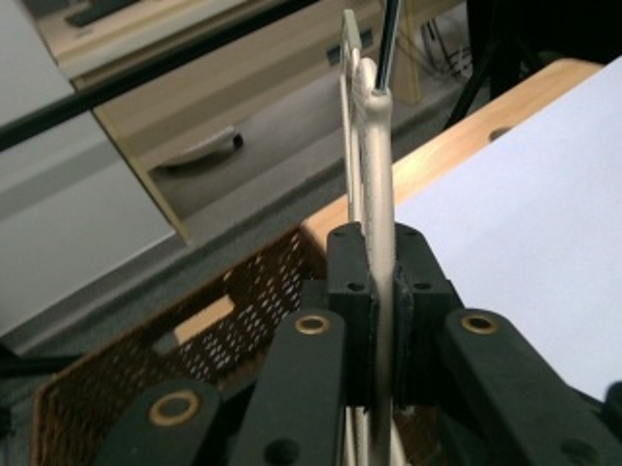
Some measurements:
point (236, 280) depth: 389mm.
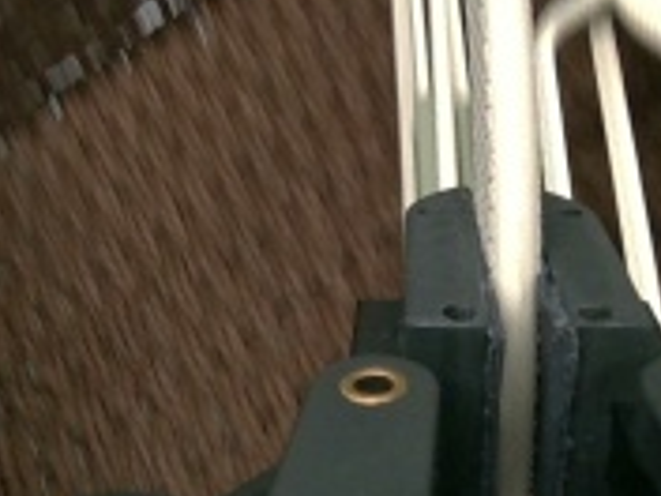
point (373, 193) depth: 247mm.
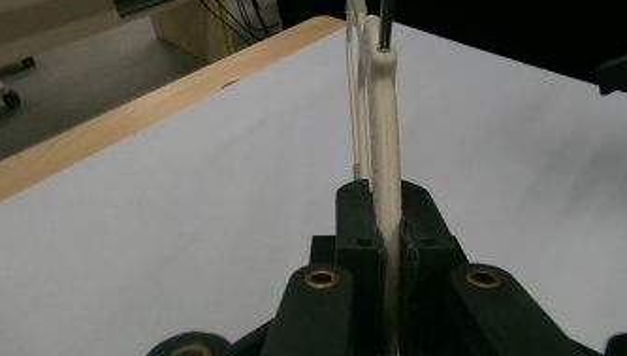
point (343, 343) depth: 54mm.
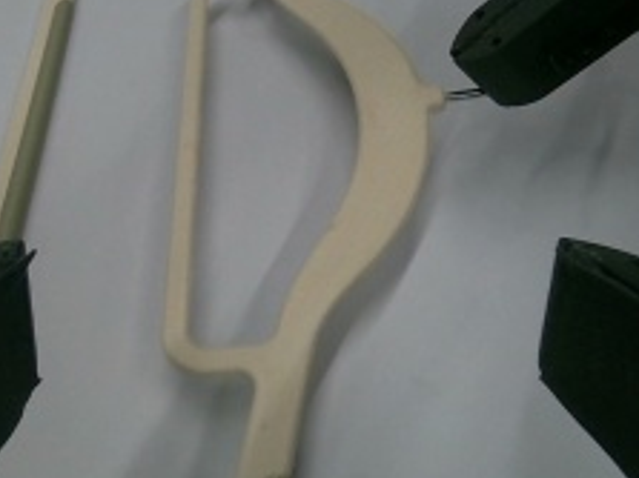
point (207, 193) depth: 177mm.
